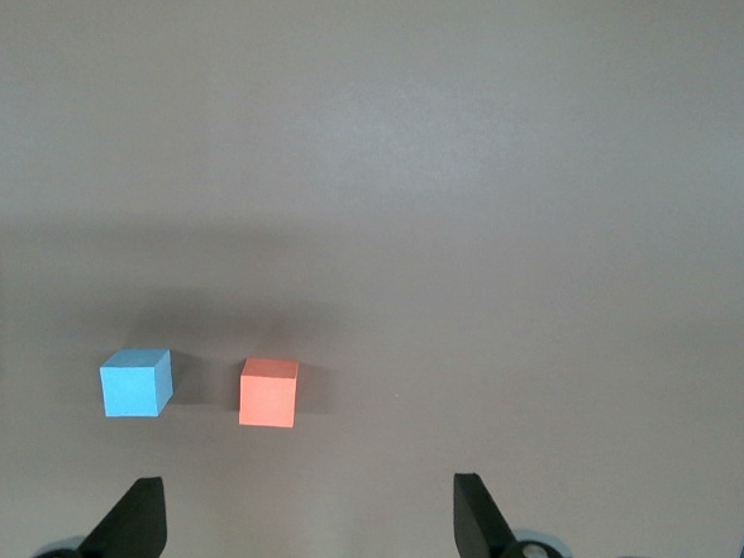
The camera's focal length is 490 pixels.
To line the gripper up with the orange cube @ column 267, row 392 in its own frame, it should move 69 mm to the left and 82 mm down.
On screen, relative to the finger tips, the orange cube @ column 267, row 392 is higher.
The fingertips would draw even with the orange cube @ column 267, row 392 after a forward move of 380 mm.
